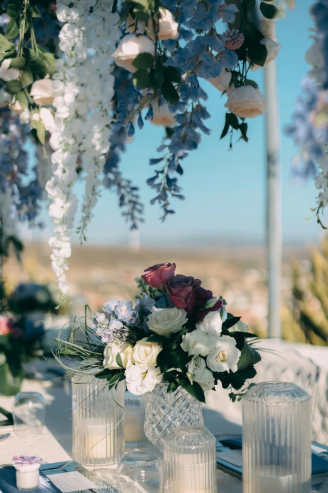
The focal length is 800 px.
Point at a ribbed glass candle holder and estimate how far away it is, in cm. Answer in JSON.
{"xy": [97, 421], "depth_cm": 160.9}
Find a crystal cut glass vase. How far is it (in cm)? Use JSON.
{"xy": [169, 412], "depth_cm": 147.4}
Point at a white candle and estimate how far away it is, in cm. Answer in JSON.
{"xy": [98, 440], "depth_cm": 159.8}
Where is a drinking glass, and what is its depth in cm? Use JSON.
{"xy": [29, 414], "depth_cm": 179.2}
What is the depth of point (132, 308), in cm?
149.9
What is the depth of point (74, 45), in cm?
163.9
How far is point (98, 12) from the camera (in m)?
1.635
